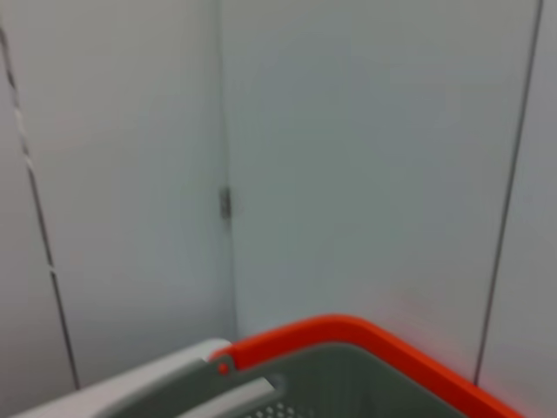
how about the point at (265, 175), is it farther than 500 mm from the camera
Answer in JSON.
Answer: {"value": true}
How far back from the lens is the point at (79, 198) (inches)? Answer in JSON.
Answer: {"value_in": 26}
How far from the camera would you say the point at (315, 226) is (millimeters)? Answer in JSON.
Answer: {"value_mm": 594}
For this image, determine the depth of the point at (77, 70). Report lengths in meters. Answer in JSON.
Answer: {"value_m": 0.61}
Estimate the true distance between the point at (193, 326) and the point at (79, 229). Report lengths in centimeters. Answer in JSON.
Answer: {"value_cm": 24}
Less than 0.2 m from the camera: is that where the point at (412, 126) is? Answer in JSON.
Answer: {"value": false}
